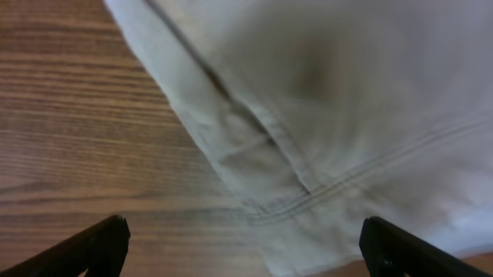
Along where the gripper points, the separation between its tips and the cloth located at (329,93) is 1.7 inches.
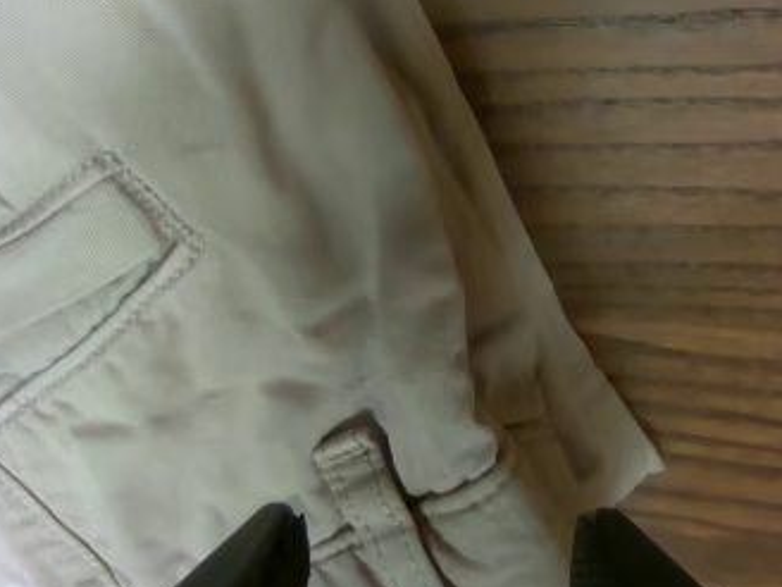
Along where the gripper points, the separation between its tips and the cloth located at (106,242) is 3.3 inches.
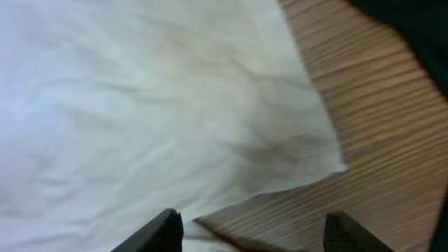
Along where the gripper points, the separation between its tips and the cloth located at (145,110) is 6.1 inches.
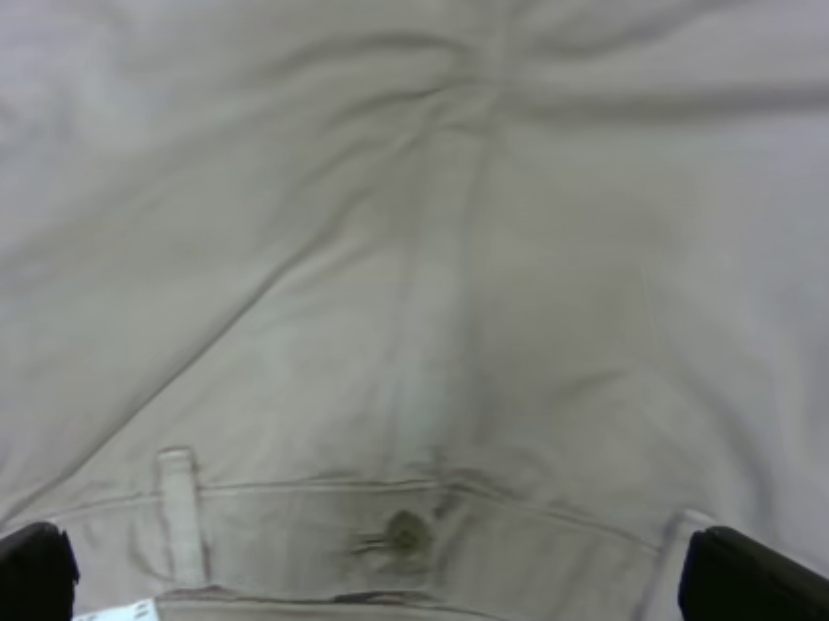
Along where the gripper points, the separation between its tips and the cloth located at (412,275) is 6.9 inches.
